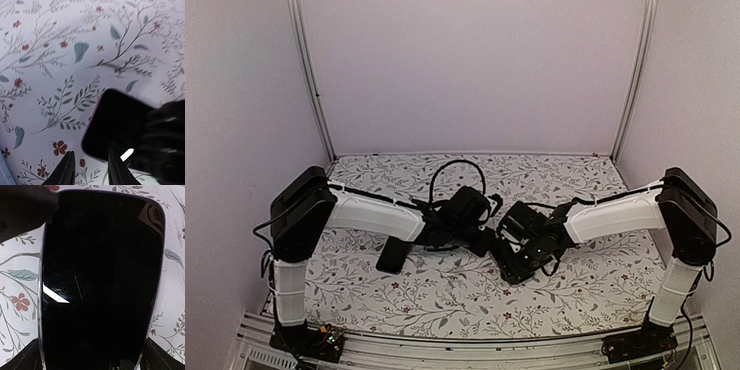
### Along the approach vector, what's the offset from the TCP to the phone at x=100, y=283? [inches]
0.6 inches

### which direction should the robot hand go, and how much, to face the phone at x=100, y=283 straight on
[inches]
right by 0.2 inches and up by 1.8 inches

